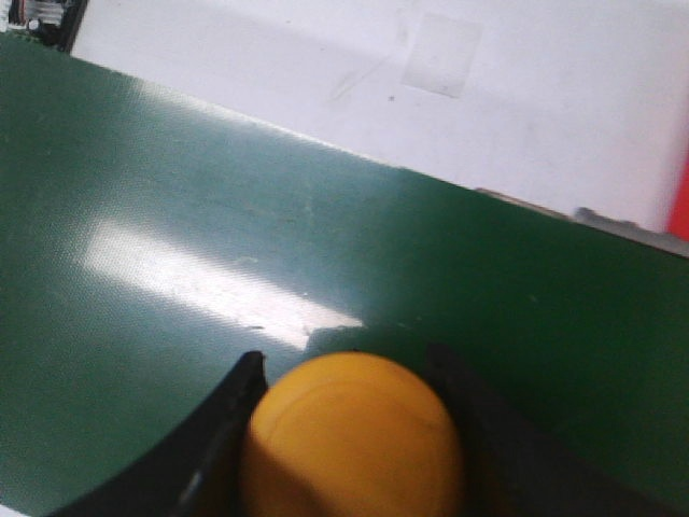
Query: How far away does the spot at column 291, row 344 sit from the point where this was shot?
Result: 0.174 meters.
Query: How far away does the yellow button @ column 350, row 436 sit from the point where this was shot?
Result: 0.085 meters.
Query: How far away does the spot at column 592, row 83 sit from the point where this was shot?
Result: 0.261 meters.
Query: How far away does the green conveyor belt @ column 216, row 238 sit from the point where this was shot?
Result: 0.181 meters.
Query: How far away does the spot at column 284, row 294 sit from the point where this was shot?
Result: 0.177 meters.
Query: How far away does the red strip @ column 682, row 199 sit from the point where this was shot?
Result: 0.216 meters.
